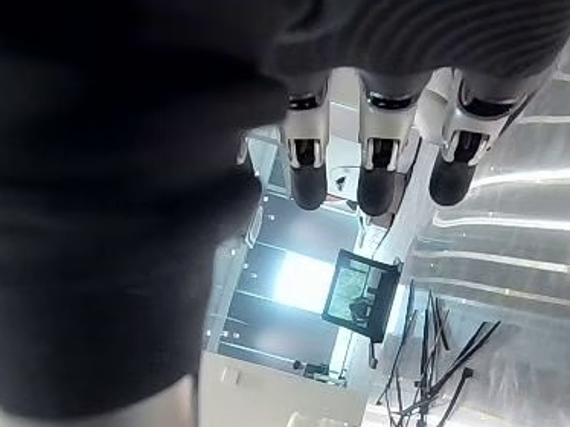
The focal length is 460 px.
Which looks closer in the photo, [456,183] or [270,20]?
[270,20]

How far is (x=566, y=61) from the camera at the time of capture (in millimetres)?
267

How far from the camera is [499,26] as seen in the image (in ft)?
0.259

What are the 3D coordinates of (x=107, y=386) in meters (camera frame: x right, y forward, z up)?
(-0.023, 0.058, -0.022)

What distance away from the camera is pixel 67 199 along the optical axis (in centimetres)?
5.0

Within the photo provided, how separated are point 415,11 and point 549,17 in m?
0.022

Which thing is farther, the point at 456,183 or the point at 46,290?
the point at 456,183

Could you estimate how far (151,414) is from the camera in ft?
0.202

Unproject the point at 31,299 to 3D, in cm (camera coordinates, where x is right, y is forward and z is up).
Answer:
(-2.9, 5.3, -1.0)

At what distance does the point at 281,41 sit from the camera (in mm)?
66

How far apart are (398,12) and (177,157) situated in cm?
4.4

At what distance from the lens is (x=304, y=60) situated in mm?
84

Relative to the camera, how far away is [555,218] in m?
0.238

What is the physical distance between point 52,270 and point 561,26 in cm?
8.5

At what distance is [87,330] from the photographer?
0.181 ft

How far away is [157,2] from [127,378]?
4.3cm

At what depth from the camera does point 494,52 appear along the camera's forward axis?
3.38 inches

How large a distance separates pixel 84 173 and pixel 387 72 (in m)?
0.060

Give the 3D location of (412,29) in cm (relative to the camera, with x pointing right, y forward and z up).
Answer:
(2.1, 7.9, 2.9)
